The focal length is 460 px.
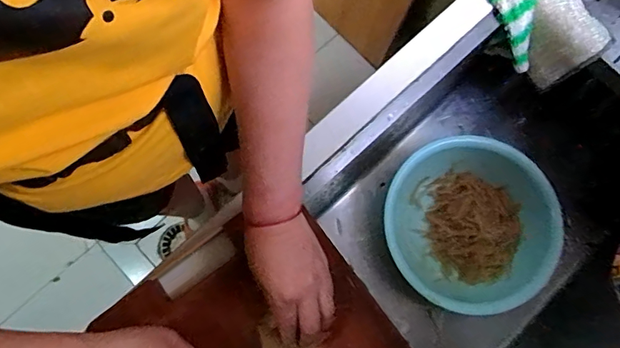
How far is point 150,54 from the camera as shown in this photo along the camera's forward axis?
0.854 feet

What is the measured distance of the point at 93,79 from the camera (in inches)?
9.93

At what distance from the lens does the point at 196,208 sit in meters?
1.130

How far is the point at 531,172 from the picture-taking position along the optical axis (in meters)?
0.676

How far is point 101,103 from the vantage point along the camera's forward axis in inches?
10.70

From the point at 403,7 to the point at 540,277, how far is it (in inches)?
26.80

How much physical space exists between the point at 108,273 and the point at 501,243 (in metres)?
0.994

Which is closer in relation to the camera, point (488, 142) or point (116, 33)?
point (116, 33)

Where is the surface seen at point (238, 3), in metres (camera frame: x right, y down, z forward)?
(-0.049, -0.116, 0.314)

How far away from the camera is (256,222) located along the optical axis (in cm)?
40.4

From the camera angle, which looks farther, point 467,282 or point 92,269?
point 92,269

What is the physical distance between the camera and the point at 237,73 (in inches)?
14.18

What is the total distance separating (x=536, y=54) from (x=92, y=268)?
1.145 meters

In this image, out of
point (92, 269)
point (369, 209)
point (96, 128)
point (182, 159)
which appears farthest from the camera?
point (92, 269)

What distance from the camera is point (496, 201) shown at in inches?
28.00

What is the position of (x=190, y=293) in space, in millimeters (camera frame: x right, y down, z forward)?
(-128, 128, 492)

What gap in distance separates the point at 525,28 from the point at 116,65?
0.504 metres

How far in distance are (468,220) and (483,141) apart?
4.81 inches

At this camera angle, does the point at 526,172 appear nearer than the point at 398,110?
No

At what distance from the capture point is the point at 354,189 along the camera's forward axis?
2.490 feet

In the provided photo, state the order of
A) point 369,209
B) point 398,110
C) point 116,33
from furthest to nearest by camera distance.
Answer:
point 369,209 > point 398,110 > point 116,33

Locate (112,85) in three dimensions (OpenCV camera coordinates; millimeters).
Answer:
(-114, -51, 265)

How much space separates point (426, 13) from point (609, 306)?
2.513ft
